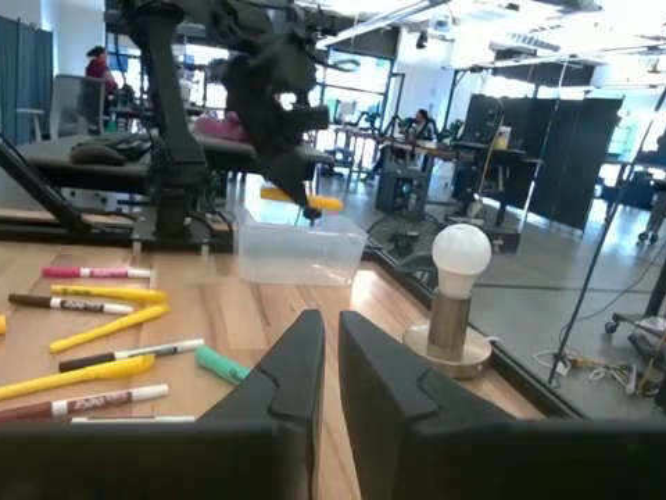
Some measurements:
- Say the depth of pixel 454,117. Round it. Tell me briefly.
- Seen from the camera, pixel 454,117 lies at a depth of 5.1 m.
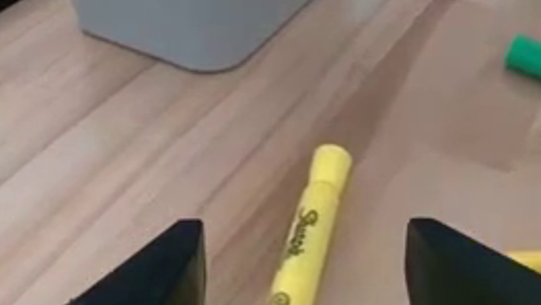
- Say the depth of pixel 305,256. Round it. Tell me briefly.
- Seen from the camera, pixel 305,256 lies at a depth of 0.3 m.
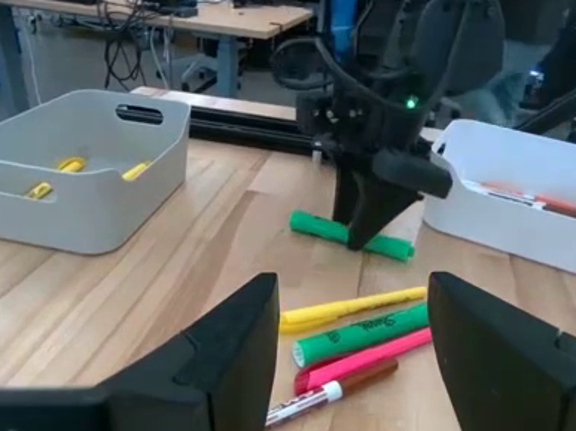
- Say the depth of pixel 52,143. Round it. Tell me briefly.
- Seen from the camera, pixel 52,143 lies at a depth of 0.5 m.
